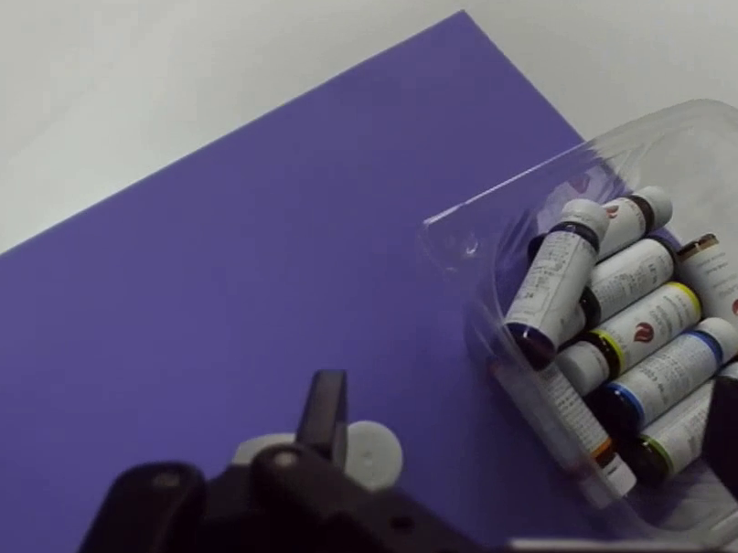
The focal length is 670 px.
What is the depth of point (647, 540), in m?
0.294
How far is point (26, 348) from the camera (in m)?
0.251
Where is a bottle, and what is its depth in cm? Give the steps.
Pixel: (541, 312)
Edges: (529, 267), (581, 294)
Size in pixels = √((581 − 529)² + (294 − 267)²) = 59 px
True size ≈ 2.4 cm
Distance = focal length × true size / size in pixels = 670 × 2.4 / 59 = 27.3 cm
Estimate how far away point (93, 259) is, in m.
0.269
